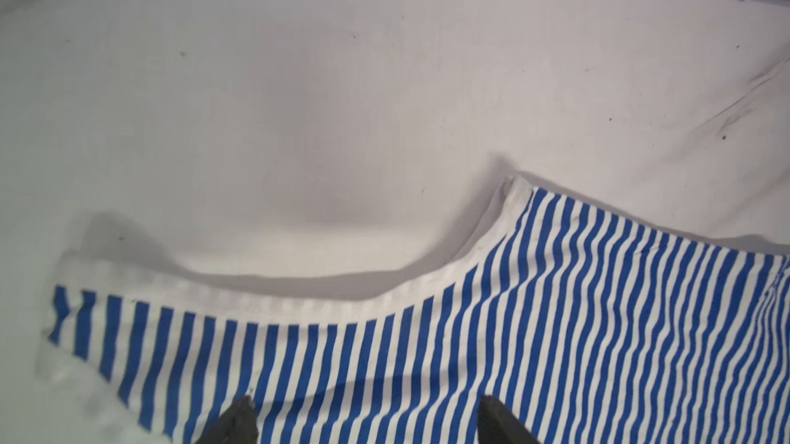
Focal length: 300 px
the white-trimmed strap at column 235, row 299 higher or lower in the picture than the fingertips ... higher
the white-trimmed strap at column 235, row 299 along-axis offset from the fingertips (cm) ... 5.4
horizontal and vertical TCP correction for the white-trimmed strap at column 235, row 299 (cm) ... 6.5 left, 0.1 up
